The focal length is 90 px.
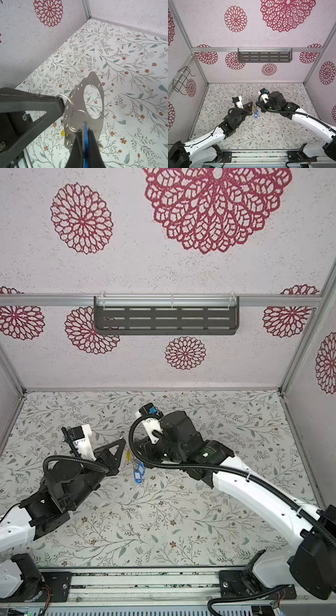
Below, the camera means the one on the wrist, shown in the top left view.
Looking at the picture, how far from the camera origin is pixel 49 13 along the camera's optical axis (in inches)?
21.41

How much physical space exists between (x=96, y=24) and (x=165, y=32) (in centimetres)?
37.7

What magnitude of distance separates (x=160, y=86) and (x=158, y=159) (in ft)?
0.683

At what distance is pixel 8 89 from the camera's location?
0.364 ft

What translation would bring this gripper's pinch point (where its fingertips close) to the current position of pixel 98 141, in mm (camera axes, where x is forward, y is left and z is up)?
(214, -49, -126)

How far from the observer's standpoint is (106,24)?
1.879 feet

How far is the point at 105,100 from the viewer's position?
1.186 feet

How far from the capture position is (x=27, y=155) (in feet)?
1.185

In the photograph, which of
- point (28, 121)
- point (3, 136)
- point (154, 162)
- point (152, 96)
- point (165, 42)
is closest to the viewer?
point (3, 136)

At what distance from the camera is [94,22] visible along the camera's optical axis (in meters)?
0.617

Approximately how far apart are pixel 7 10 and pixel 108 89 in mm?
562

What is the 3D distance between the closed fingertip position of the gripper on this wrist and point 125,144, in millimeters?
257

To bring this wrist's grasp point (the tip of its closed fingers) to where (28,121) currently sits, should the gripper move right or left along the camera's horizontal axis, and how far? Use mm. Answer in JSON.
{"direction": "left", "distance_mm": 74}

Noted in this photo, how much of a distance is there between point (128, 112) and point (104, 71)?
7.47 inches

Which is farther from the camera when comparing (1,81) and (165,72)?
(1,81)

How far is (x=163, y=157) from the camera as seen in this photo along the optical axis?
9.73 inches

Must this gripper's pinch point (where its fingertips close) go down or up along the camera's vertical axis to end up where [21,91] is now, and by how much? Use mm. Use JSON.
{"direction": "up", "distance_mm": 40}

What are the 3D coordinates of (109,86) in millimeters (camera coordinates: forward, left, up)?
(382, -106, -11)

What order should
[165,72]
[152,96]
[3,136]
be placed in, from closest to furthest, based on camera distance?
[3,136]
[152,96]
[165,72]

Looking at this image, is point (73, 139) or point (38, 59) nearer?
point (73, 139)

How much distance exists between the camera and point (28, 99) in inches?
3.62

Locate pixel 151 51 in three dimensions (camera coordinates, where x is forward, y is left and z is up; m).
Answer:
(0.396, -0.290, 0.133)

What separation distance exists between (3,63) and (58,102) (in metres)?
0.609

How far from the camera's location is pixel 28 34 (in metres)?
0.528

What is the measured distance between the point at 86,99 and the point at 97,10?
57.5 centimetres

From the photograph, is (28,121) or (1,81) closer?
(28,121)

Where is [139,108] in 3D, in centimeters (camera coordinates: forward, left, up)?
(31.4, -18.8, -7.8)
